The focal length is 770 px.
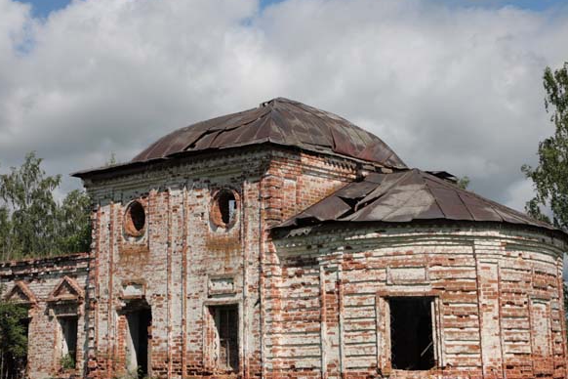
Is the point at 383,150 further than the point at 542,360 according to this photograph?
Yes

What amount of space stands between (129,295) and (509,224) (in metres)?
8.36

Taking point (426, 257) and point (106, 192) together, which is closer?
point (426, 257)

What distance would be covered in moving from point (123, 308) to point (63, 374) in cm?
257

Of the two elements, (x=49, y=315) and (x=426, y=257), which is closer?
(x=426, y=257)

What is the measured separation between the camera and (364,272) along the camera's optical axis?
46.6 feet

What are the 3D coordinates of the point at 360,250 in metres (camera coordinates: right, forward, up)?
(1.41, 14.31, -1.13)

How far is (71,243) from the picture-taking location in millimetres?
31843

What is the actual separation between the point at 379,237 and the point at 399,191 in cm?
138

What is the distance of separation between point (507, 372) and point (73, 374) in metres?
10.1

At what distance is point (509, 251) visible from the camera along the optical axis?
47.2 feet

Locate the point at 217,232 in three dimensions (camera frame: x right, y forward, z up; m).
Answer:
(-1.40, 16.22, -0.91)

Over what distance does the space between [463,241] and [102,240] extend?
8474mm

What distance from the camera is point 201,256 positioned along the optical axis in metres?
16.3

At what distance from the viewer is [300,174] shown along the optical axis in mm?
16169

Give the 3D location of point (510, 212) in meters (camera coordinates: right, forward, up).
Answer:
(4.41, 15.11, -0.45)

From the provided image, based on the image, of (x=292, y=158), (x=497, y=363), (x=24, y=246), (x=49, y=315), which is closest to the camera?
(x=497, y=363)

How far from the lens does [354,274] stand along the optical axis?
562 inches

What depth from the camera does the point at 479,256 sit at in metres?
14.0

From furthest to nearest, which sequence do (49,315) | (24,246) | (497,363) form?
(24,246)
(49,315)
(497,363)

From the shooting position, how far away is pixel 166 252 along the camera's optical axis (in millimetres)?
16837

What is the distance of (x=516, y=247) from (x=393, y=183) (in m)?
2.73

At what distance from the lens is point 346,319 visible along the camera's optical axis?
46.6 ft
